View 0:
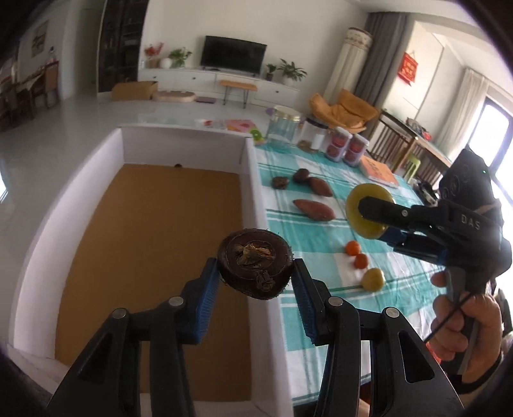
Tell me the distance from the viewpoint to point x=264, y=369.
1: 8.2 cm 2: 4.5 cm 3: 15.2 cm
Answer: 3: 15.2 cm
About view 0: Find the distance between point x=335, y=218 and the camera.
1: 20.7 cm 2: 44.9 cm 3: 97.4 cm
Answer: 2: 44.9 cm
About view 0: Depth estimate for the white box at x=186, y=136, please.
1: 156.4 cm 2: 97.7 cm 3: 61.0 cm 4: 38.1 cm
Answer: 4: 38.1 cm
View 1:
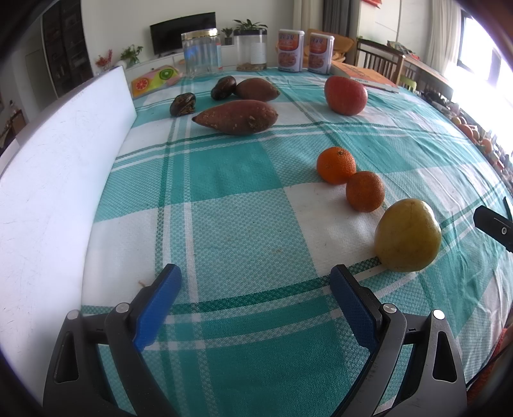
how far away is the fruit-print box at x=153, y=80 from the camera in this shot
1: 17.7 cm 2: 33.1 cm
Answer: 2: 33.1 cm
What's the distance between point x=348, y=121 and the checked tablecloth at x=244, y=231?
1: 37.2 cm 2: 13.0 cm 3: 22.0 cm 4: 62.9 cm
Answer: 3: 22.0 cm
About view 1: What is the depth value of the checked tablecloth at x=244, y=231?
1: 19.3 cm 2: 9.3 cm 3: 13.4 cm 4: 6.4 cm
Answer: 3: 13.4 cm
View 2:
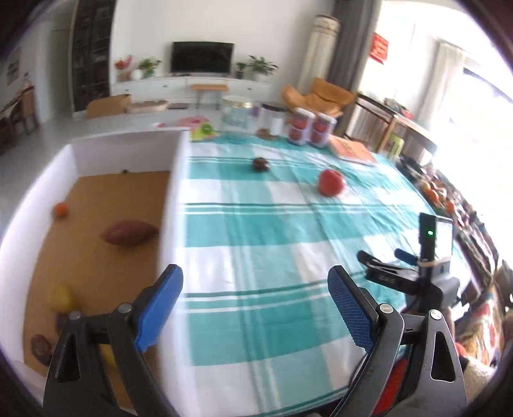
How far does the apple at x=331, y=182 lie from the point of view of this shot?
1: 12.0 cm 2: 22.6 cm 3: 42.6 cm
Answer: 3: 42.6 cm
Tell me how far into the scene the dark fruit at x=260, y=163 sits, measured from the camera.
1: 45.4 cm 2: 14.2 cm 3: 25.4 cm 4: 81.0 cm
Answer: 1: 45.4 cm
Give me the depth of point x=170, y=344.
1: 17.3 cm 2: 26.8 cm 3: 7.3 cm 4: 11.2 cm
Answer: 4: 11.2 cm
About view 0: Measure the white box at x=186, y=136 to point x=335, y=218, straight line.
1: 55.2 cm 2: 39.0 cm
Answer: 2: 39.0 cm
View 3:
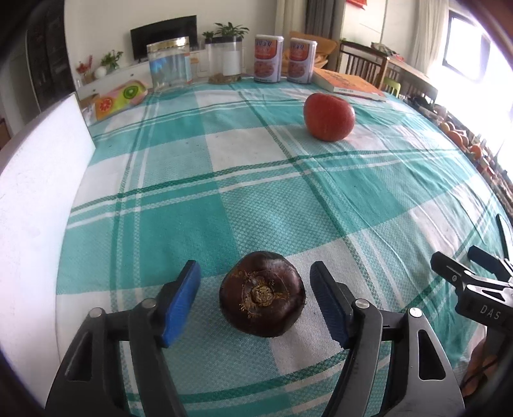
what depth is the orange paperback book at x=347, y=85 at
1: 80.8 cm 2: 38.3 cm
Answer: 2: 38.3 cm
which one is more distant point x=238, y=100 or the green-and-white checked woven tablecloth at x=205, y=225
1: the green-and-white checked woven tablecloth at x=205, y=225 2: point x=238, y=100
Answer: 2: point x=238, y=100
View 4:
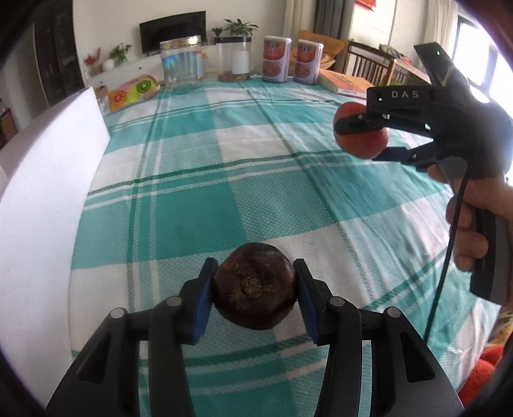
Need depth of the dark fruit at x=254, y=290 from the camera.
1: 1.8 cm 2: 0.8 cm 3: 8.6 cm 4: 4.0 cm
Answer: 3: 8.6 cm
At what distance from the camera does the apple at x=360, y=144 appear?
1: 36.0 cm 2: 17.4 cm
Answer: 2: 17.4 cm
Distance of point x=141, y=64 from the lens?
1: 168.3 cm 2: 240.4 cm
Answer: 1: 168.3 cm
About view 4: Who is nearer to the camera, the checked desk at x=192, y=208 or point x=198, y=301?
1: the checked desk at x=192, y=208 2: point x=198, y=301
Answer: 2: point x=198, y=301
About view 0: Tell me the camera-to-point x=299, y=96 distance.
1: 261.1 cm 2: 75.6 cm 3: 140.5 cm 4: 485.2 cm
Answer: 1: 261.1 cm
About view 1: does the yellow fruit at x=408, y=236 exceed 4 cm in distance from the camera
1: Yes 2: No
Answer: 1: Yes
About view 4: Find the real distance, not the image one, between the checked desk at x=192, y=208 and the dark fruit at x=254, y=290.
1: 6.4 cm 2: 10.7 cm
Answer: 2: 10.7 cm
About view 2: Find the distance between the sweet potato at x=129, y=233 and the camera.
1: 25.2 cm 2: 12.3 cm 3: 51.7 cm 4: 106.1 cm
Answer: 1: 25.2 cm
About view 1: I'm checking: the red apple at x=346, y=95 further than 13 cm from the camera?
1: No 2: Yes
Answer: 2: Yes
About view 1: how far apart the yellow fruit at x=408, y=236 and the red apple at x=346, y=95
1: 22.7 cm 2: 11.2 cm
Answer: 1: 22.7 cm
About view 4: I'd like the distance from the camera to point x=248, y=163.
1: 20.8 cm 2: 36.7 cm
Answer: 1: 20.8 cm
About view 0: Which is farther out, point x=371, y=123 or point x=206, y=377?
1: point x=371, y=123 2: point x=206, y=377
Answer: 1: point x=371, y=123
